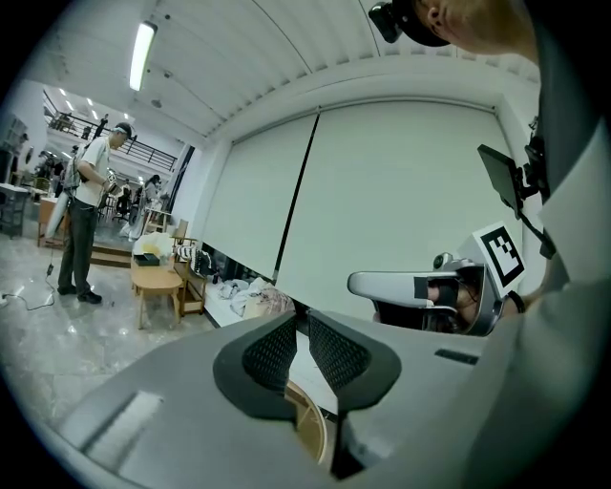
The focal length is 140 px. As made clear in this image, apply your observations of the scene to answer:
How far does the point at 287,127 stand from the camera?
151.4 centimetres

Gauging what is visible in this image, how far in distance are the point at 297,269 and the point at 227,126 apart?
8.804 feet

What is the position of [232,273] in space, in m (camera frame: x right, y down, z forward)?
(-0.939, 0.401, 1.739)

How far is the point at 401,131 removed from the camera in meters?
0.873

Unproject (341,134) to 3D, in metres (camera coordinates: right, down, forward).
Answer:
(0.337, -1.009, 1.136)

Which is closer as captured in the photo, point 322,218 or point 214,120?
point 322,218

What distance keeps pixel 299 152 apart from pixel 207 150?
244.2 centimetres

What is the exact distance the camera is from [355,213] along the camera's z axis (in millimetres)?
977

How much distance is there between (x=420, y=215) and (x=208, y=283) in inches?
84.67

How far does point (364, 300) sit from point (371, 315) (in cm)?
10.9

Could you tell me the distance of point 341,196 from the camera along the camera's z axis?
1.049 m

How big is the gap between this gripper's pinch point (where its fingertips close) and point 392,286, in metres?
0.077

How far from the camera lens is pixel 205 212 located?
208.5cm

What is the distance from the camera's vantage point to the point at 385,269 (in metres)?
0.826

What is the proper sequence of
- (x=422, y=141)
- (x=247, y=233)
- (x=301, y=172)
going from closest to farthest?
(x=422, y=141)
(x=301, y=172)
(x=247, y=233)

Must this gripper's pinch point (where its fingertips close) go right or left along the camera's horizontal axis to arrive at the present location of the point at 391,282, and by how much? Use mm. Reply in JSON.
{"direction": "right", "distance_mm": 75}

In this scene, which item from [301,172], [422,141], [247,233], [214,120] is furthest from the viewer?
[214,120]

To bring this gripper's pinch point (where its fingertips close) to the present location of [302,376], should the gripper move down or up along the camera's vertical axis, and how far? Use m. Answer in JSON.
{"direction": "down", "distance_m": 0.795}

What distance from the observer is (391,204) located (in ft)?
2.833

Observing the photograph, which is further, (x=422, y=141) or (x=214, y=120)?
(x=214, y=120)

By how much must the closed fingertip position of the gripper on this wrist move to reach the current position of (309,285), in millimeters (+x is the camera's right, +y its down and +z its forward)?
(28, 264, 946)

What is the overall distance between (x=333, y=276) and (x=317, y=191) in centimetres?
69.0

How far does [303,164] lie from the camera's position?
1277 mm

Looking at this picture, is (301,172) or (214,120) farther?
(214,120)

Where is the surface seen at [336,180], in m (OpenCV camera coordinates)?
(0.252, -0.503, 1.089)

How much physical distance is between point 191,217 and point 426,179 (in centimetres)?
302.5

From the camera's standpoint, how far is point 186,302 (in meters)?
1.302
